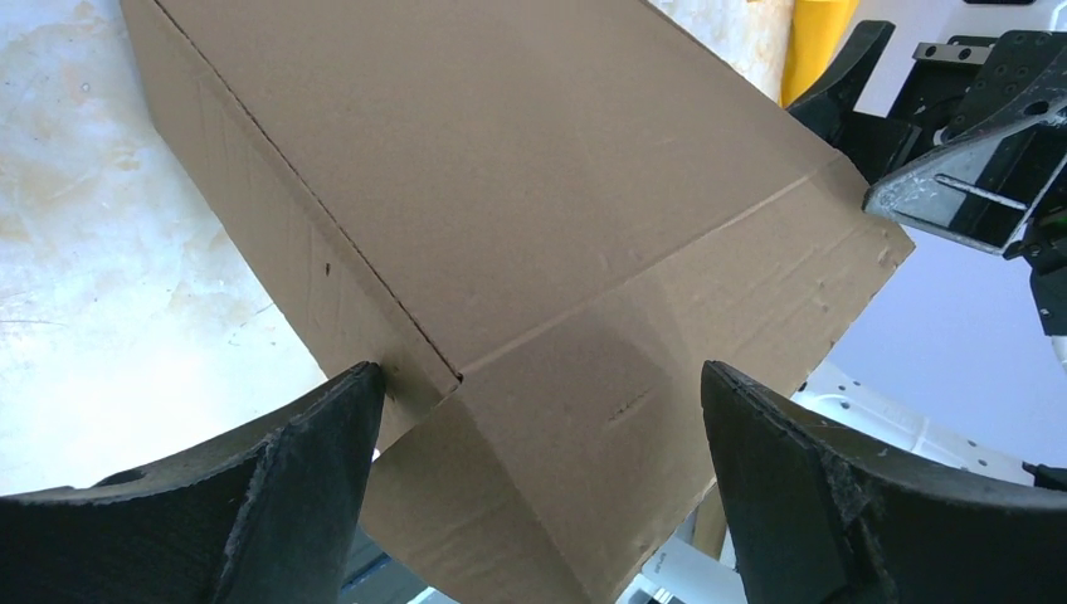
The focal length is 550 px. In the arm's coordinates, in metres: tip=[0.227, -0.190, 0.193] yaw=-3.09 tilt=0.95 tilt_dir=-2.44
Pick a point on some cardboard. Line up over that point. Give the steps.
Cardboard: at (539, 219)
Where the gripper would land: (542, 372)
Error right in the picture ≈ 0.018 m
Error up in the picture ≈ 0.037 m
Picture right, in the arm's axes = (cos(yaw), sin(yaw)) = (cos(-3.09), sin(-3.09)) = (-0.999, -0.052)
Picture up, in the arm's axes = (-sin(yaw), cos(yaw)) = (0.052, -0.999)
Move = error right * picture right + error up * picture up = 0.018 * (-0.999, -0.052) + 0.037 * (0.052, -0.999) = (-0.016, -0.038) m
Target = tip + move = (0.227, -0.190) + (-0.016, -0.038) = (0.211, -0.228) m
Length of the move = sqrt((-0.016)^2 + (-0.038)^2) = 0.041 m
Already lined up (within 0.02 m)? 0.041 >= 0.02, so no
